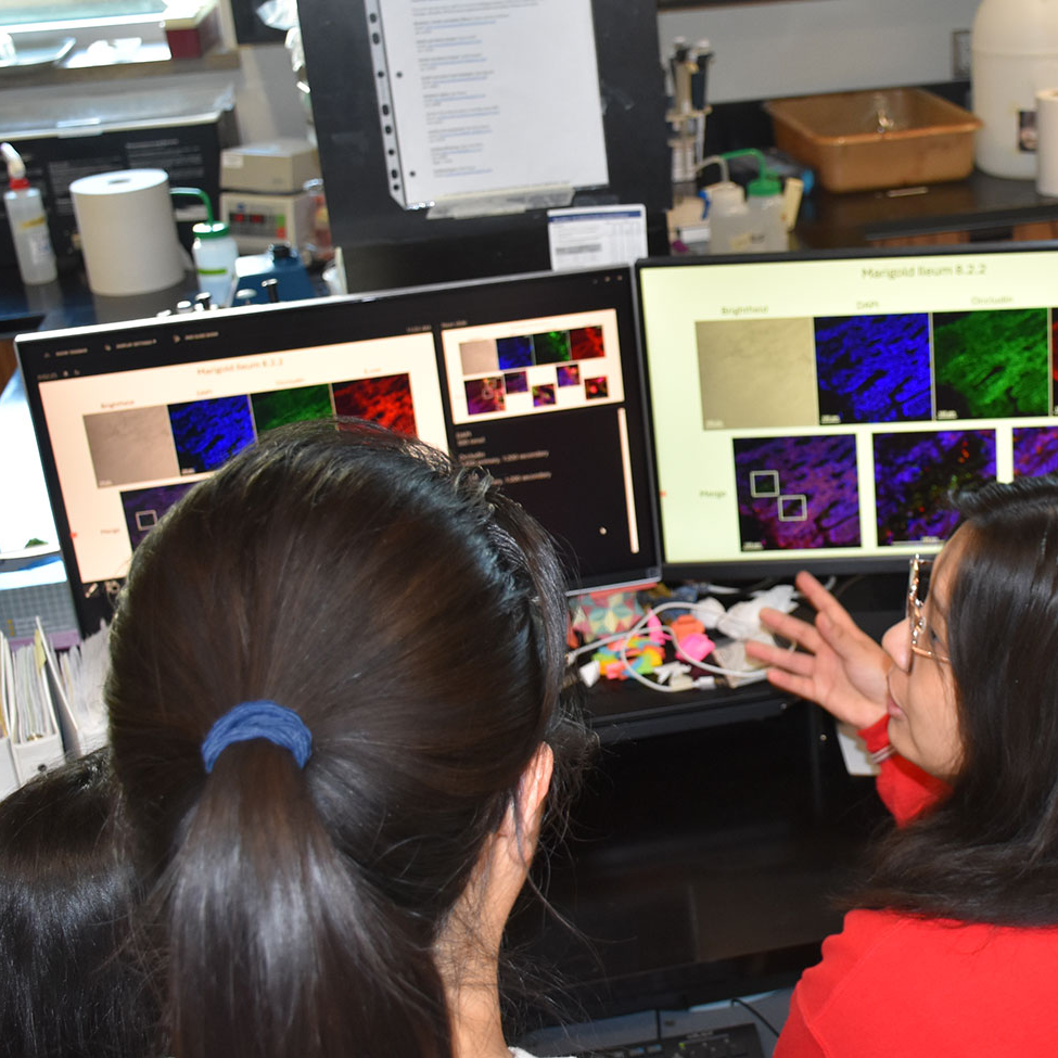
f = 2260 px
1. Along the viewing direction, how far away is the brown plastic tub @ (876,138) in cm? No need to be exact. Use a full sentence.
The brown plastic tub @ (876,138) lies at roughly 363 centimetres from the camera.
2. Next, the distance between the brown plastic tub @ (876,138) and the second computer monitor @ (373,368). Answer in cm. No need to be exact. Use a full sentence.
The distance from the brown plastic tub @ (876,138) to the second computer monitor @ (373,368) is 173 centimetres.
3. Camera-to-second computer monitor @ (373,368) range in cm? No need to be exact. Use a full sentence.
By my estimate, the second computer monitor @ (373,368) is 205 centimetres from the camera.
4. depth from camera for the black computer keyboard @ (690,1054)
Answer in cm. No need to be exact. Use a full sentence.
The camera sees the black computer keyboard @ (690,1054) at a depth of 195 centimetres.
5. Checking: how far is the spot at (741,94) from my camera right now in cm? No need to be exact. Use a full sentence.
By my estimate, the spot at (741,94) is 403 centimetres from the camera.
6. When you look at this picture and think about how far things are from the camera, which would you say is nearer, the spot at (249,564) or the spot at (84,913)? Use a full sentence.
From the camera's viewpoint, the closer of the spot at (249,564) and the spot at (84,913) is the spot at (249,564).
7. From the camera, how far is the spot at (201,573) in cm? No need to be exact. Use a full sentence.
The distance from the camera to the spot at (201,573) is 128 centimetres.
